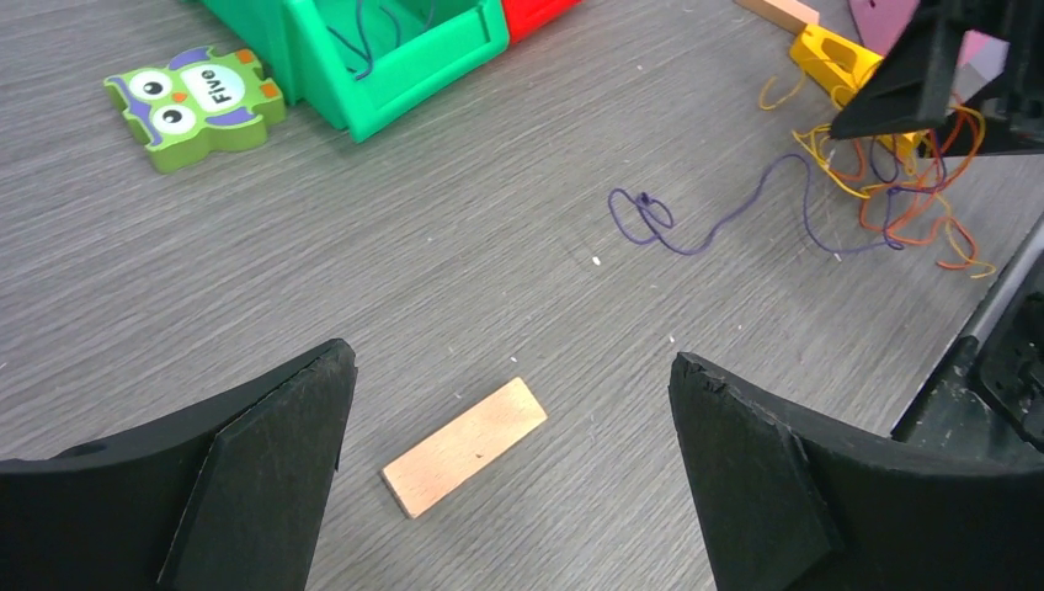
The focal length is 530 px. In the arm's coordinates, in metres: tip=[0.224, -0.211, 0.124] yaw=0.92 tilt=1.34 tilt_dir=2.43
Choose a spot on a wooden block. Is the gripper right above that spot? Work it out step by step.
Wooden block: pixel (432, 468)
Going straight down, the gripper lands at: (455, 435)
Gap right in the picture: about -0.009 m
Gap up in the picture: about -0.014 m
Picture right, in the arm's axes = (cos(yaw), sin(yaw)) = (cos(0.92), sin(0.92)) = (0.606, 0.796)
Picture up, in the arm's axes = (-sin(yaw), cos(yaw)) = (-0.796, 0.606)
Move = gap right * picture right + gap up * picture up = -0.009 * (0.606, 0.796) + (-0.014) * (-0.796, 0.606) = (0.006, -0.016) m
New position = tip + move = (0.224, -0.211) + (0.006, -0.016) = (0.230, -0.227) m
Distance to move = sqrt(0.006^2 + (-0.016)^2) = 0.017 m
Lined up (within 0.02 m)? 0.017 < 0.02, so yes
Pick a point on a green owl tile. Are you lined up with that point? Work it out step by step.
Green owl tile: pixel (201, 105)
Going straight down, the gripper lands at: (455, 435)
Gap right in the picture: about -0.137 m
Gap up in the picture: about 0.150 m
Picture right, in the arm's axes = (cos(yaw), sin(yaw)) = (cos(0.92), sin(0.92)) = (0.606, 0.796)
Picture up, in the arm's axes = (-sin(yaw), cos(yaw)) = (-0.796, 0.606)
Move = gap right * picture right + gap up * picture up = -0.137 * (0.606, 0.796) + 0.150 * (-0.796, 0.606) = (-0.202, -0.018) m
New position = tip + move = (0.224, -0.211) + (-0.202, -0.018) = (0.022, -0.229) m
Distance to move = sqrt((-0.202)^2 + (-0.018)^2) = 0.203 m
Lined up (within 0.02 m)? 0.203 >= 0.02, so no
